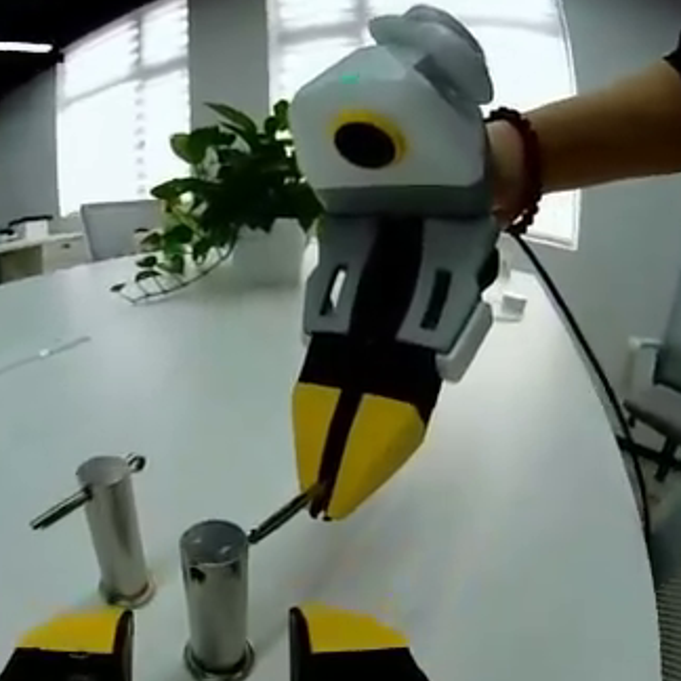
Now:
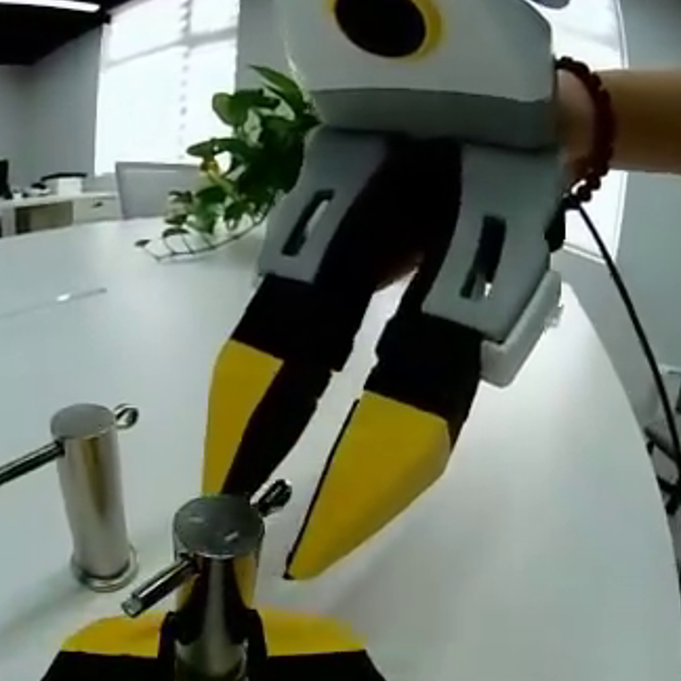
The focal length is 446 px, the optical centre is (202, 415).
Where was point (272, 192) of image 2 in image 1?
[235, 227]
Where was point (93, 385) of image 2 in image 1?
[93, 431]
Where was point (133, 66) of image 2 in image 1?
[89, 103]
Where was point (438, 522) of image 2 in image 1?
[411, 520]
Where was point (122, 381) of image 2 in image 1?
[119, 425]
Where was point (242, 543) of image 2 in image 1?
[235, 552]
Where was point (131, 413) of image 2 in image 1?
[139, 460]
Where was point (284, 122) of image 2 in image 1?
[240, 155]
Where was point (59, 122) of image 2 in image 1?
[21, 166]
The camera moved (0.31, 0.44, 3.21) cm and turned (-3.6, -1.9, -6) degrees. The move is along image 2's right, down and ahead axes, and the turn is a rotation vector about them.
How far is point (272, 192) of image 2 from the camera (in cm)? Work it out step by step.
Same point in image 1: (235, 227)
Lens distortion: too large to triangulate
Depth ≈ 64.1 cm
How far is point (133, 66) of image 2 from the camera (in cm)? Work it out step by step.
Same point in image 1: (89, 103)
Lens distortion: too large to triangulate
Depth ≈ 308.0 cm
